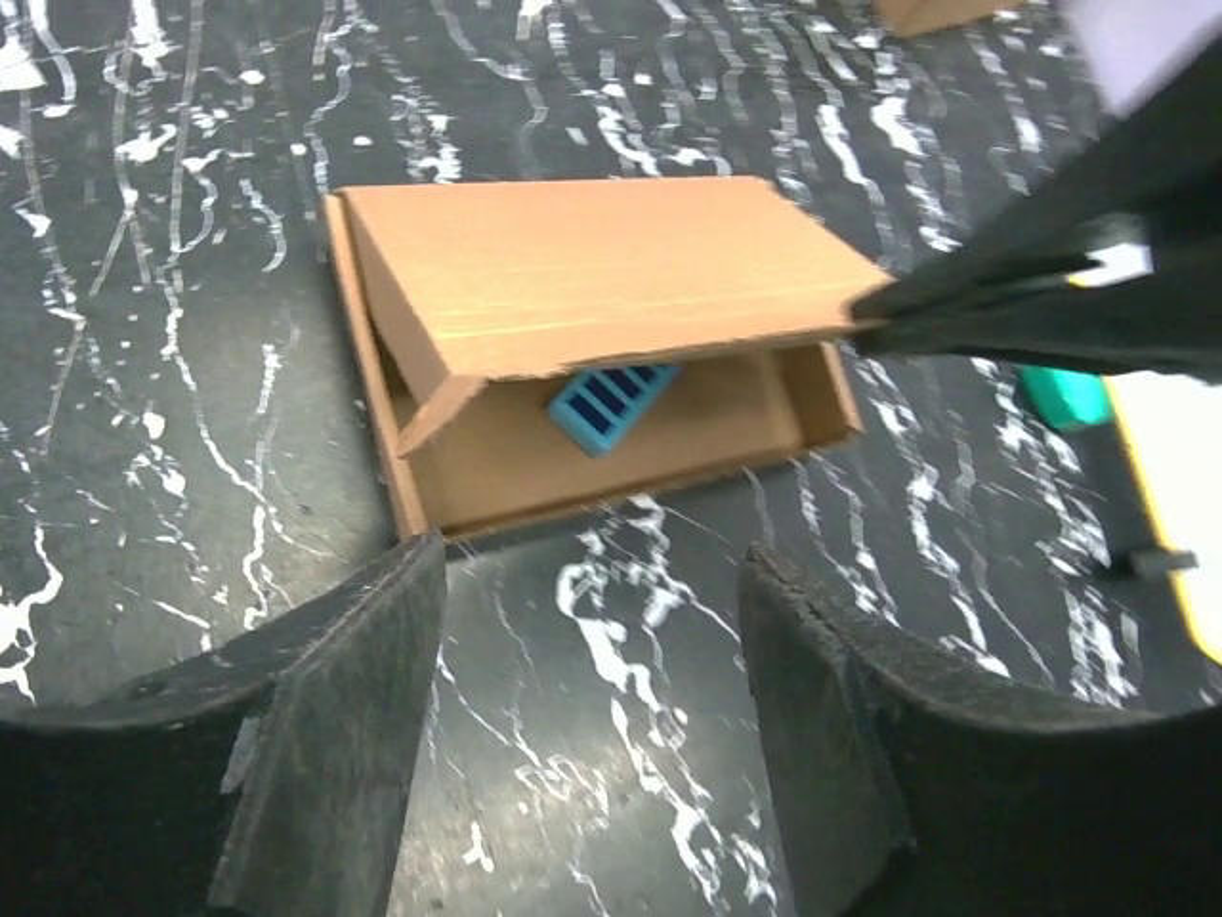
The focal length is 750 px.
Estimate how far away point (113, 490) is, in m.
0.246
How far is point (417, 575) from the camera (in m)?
0.129
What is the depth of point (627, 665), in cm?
29.7
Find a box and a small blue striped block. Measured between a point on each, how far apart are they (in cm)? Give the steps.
Box: at (485, 291), depth ≈ 23.8 cm
Small blue striped block: at (600, 405), depth ≈ 31.0 cm
Offset across the image ≈ 4.8 cm
Depth offset = 31.0 − 23.8 = 7.2 cm
Total distance = √(offset across the image² + depth offset²) = √(4.8² + 7.2²) = 8.7 cm
